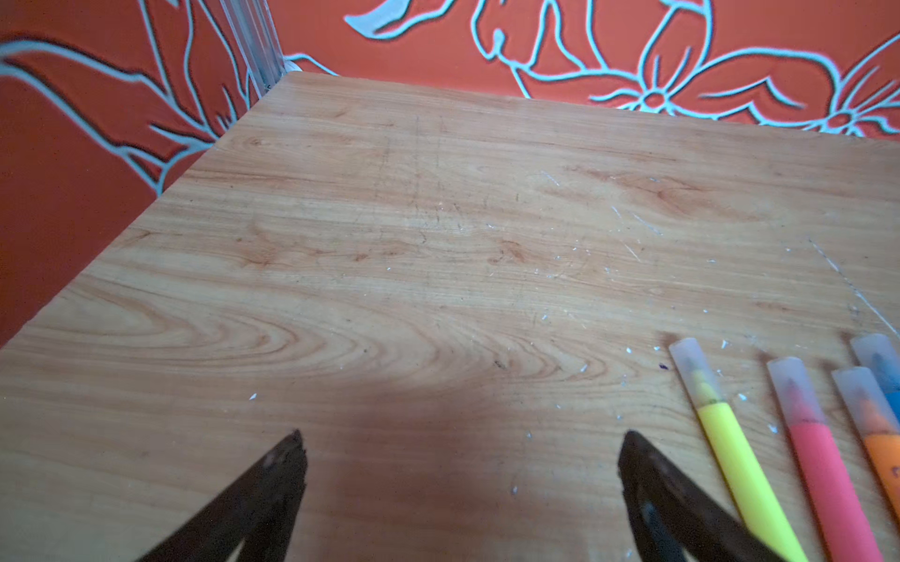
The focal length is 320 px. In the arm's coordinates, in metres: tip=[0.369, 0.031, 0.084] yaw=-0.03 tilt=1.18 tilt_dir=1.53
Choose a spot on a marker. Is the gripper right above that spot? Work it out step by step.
Marker: pixel (829, 496)
Where the gripper would land: (450, 492)
Error right in the picture ~ 0.177 m
Error up in the picture ~ -0.004 m
Picture right, in the arm's axes = (cos(yaw), sin(yaw)) = (cos(-0.03), sin(-0.03)) = (1.000, -0.030)
Picture up, in the arm's axes = (-sin(yaw), cos(yaw)) = (0.030, 1.000)
Move = error right * picture right + error up * picture up = 0.177 * (1.000, -0.030) + (-0.004) * (0.030, 1.000) = (0.177, -0.009) m
Goal = tip + move = (0.369, 0.031) + (0.177, -0.009) = (0.546, 0.022) m
Length of the move = sqrt(0.177**2 + (-0.009)**2) = 0.177 m
Lined up (within 0.02 m)? 0.177 >= 0.02, so no
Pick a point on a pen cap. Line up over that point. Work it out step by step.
Pen cap: pixel (698, 377)
Where the gripper would land: (450, 492)
Error right in the picture ~ 0.140 m
Error up in the picture ~ 0.049 m
Picture right, in the arm's axes = (cos(yaw), sin(yaw)) = (cos(-0.03), sin(-0.03)) = (1.000, -0.030)
Picture up, in the arm's axes = (-sin(yaw), cos(yaw)) = (0.030, 1.000)
Move = error right * picture right + error up * picture up = 0.140 * (1.000, -0.030) + 0.049 * (0.030, 1.000) = (0.141, 0.045) m
Goal = tip + move = (0.369, 0.031) + (0.141, 0.045) = (0.510, 0.076) m
Length of the move = sqrt(0.141**2 + 0.045**2) = 0.148 m
Already lined up (within 0.02 m)? 0.148 >= 0.02, so no
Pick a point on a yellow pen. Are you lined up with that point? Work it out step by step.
Yellow pen: pixel (764, 518)
Where the gripper would land: (450, 492)
Error right in the picture ~ 0.139 m
Error up in the picture ~ -0.011 m
Picture right, in the arm's axes = (cos(yaw), sin(yaw)) = (cos(-0.03), sin(-0.03)) = (1.000, -0.030)
Picture up, in the arm's axes = (-sin(yaw), cos(yaw)) = (0.030, 1.000)
Move = error right * picture right + error up * picture up = 0.139 * (1.000, -0.030) + (-0.011) * (0.030, 1.000) = (0.139, -0.015) m
Goal = tip + move = (0.369, 0.031) + (0.139, -0.015) = (0.508, 0.016) m
Length of the move = sqrt(0.139**2 + (-0.015)**2) = 0.140 m
Lined up (within 0.02 m)? 0.140 >= 0.02, so no
